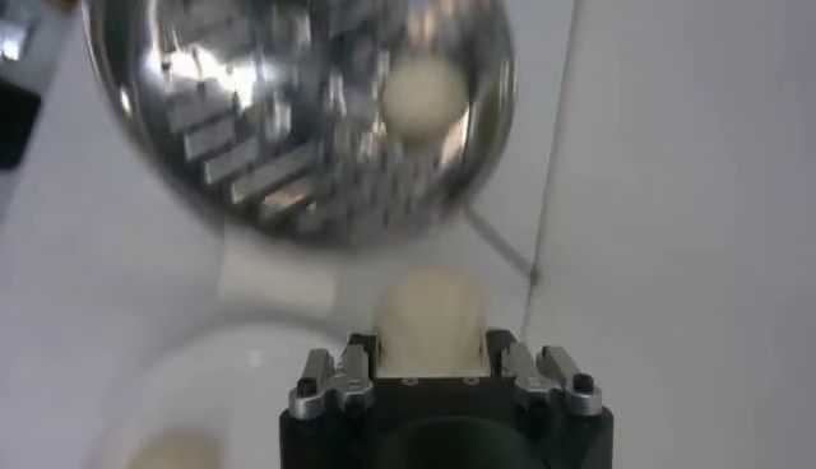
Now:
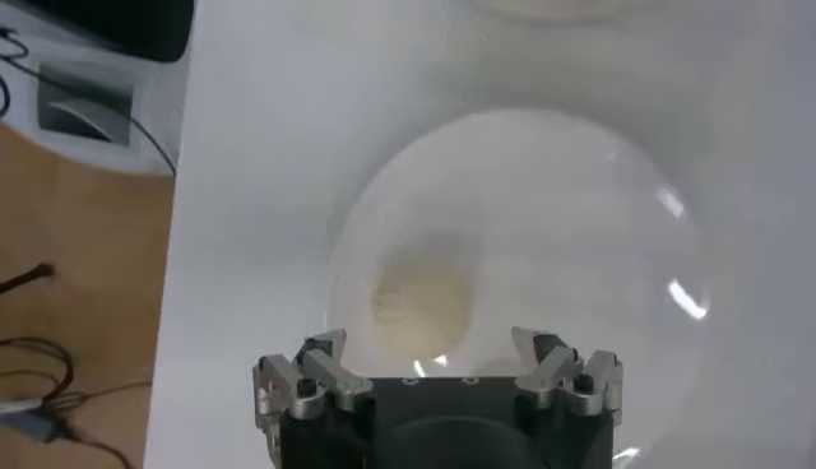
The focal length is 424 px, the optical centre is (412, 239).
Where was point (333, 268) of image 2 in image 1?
[93, 446]
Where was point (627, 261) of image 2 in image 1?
hidden
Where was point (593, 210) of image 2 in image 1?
hidden
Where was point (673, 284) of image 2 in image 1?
hidden
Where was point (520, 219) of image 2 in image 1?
[260, 403]
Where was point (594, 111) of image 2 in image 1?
[324, 324]
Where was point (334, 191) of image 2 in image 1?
[106, 382]
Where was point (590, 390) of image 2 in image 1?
on the gripper
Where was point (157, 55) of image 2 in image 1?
out of view
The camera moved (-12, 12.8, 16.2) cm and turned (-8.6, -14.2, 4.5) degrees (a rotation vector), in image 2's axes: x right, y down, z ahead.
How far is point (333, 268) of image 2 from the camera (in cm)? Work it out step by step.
Same point in image 1: (93, 446)
Lens distortion: small
With the camera's turn undone = (93, 446) rotated by (8.6, 14.2, -4.5) degrees = (258, 368)
Shift in y = 368 − 268 = 100 px
Pixels from centre = 368 − 239 = 129 px
Depth = (focal length × move down − pixels from centre × move ahead) / shift = (424 × 12.8 − 129 × 16.2) / 100 = (5427.2 − 2089.8) / 100 = 3337.4 / 100 = 33.4 cm
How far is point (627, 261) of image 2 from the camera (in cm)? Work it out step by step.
Same point in image 1: hidden, so can't triangulate
Depth by eye ≈ 34.2 cm
